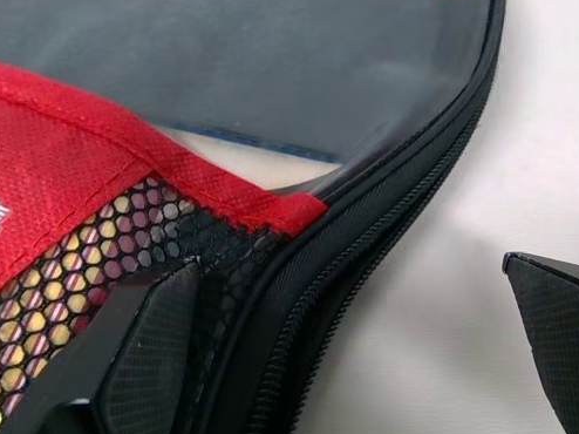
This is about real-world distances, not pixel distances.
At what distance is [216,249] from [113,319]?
0.111 ft

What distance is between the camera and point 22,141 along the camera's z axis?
0.106 metres

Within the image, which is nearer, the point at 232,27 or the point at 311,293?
the point at 311,293

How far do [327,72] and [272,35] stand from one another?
0.023m

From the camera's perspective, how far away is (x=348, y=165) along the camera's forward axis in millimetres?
115

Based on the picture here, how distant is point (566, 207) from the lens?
0.128 m

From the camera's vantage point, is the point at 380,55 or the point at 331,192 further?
the point at 380,55

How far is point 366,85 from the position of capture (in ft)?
0.471

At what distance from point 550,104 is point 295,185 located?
0.090 m

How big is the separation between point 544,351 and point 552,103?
0.308ft

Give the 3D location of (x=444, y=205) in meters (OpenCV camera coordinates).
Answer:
(0.043, -0.003, 0.127)

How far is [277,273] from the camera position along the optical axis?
97 mm

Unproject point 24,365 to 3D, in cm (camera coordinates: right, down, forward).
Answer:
(-5.1, 2.9, 8.9)

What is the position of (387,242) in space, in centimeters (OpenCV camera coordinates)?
(2.4, 0.6, 11.4)

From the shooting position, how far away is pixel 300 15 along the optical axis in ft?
0.506

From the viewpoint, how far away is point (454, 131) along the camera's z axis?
131 millimetres

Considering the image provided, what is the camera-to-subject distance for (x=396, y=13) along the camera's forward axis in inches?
6.18

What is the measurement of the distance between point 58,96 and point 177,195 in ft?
0.126

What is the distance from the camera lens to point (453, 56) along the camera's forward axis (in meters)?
0.147

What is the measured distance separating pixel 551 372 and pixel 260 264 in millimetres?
59
